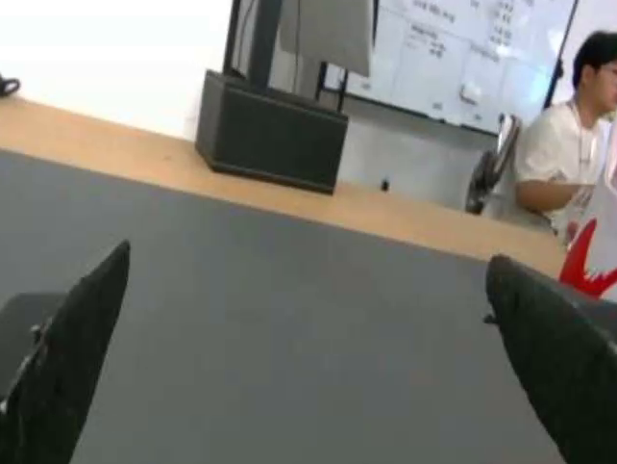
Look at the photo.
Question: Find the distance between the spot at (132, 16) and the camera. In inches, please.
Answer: 28.9 inches.

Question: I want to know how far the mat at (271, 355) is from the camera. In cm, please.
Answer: 31.4 centimetres.

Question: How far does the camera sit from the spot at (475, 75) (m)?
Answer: 3.295 metres.

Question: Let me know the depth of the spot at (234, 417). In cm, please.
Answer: 25.2 centimetres.

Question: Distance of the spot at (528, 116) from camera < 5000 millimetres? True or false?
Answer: True.

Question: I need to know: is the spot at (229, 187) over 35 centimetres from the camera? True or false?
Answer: True.

